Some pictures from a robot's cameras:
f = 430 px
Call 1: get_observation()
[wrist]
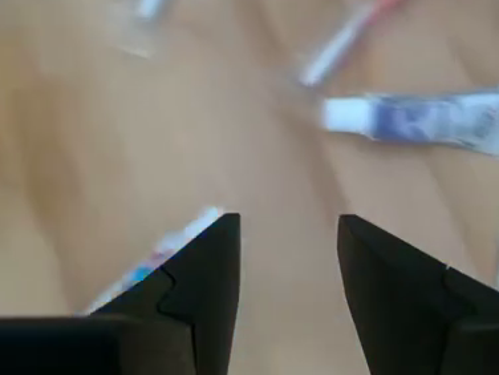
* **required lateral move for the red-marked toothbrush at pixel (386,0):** right
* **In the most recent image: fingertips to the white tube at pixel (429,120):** 13 cm
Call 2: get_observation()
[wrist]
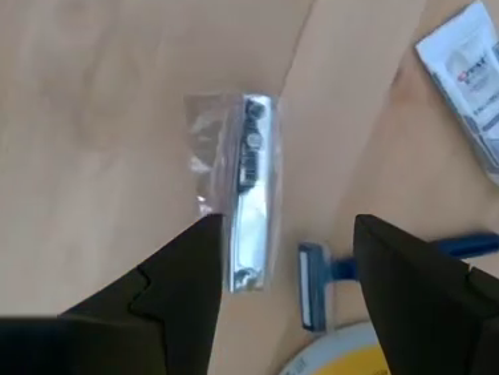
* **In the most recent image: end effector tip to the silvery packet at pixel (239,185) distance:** 6 cm
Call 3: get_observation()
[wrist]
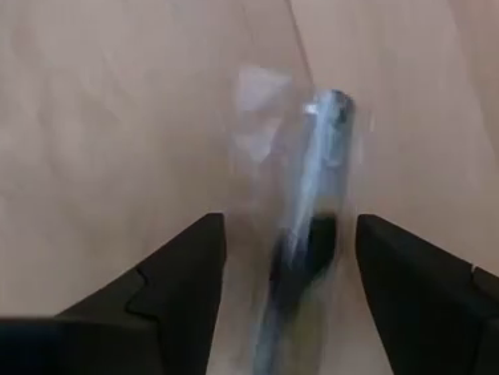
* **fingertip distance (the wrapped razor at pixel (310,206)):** 1 cm
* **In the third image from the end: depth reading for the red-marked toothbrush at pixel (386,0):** 24 cm
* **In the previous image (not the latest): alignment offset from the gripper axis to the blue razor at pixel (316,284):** 2 cm to the right, 6 cm down
